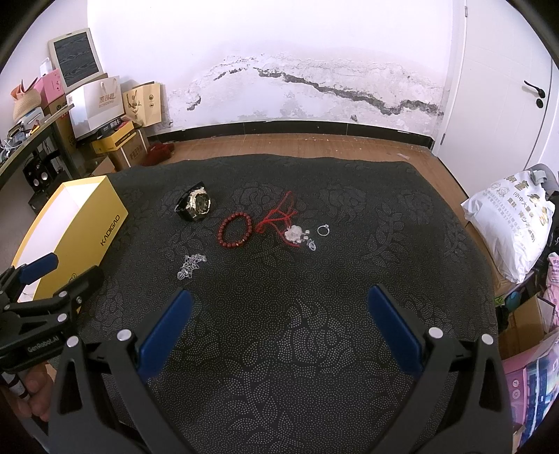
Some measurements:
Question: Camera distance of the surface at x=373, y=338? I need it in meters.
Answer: Its depth is about 0.223 m.

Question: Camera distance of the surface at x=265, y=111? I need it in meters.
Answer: Its depth is about 1.413 m.

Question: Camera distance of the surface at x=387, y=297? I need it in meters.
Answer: Its depth is about 0.092 m.

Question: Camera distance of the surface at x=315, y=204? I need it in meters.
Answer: Its depth is about 0.378 m.

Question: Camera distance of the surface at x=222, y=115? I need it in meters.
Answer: Its depth is about 1.426 m.

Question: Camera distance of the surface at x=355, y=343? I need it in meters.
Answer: Its depth is about 0.221 m.

